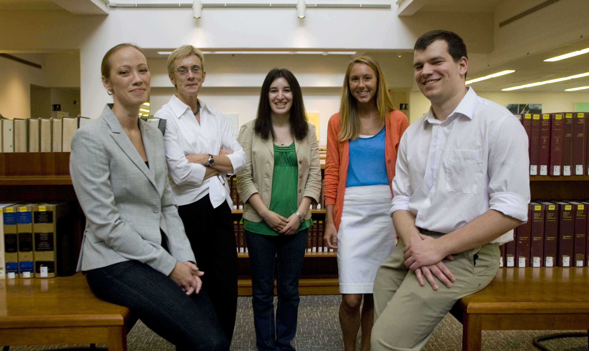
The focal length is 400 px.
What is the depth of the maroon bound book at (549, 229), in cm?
213.1
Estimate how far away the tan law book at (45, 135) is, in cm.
205.7
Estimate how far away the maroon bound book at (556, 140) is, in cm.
212.7
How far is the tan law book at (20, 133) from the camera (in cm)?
204.1
